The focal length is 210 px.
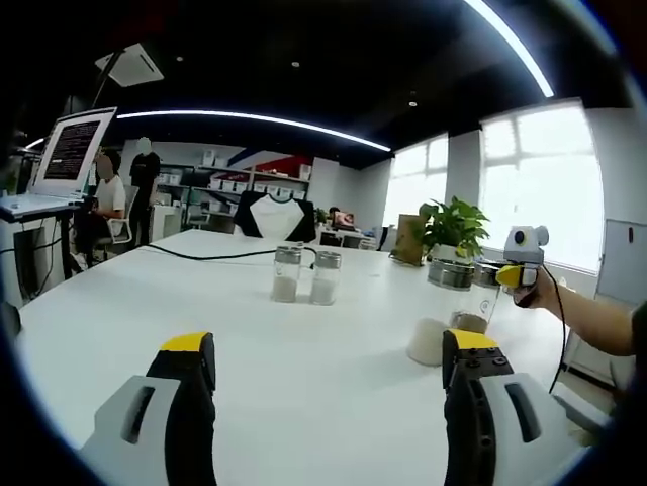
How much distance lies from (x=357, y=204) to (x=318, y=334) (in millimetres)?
5347

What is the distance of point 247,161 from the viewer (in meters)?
4.639

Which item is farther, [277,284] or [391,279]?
[391,279]

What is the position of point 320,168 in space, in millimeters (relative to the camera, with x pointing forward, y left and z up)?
(5130, 229, 1794)

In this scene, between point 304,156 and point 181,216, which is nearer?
point 181,216

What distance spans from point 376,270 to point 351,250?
467 mm

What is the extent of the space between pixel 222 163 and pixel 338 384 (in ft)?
17.705

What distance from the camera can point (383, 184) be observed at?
4.453 m

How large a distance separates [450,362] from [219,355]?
0.195 m

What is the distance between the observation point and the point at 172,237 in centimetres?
66.0

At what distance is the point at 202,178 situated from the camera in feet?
10.224

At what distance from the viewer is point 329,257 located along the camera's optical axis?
358 mm

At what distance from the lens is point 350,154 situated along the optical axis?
5.226 metres

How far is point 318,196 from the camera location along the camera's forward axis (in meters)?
5.141

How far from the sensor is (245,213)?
111.6cm

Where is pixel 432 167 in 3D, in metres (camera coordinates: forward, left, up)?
(3.137, -1.706, 1.218)

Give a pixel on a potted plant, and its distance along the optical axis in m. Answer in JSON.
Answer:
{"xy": [456, 229], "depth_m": 0.834}

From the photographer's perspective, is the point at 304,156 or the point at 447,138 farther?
the point at 304,156

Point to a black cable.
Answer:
[202, 258]
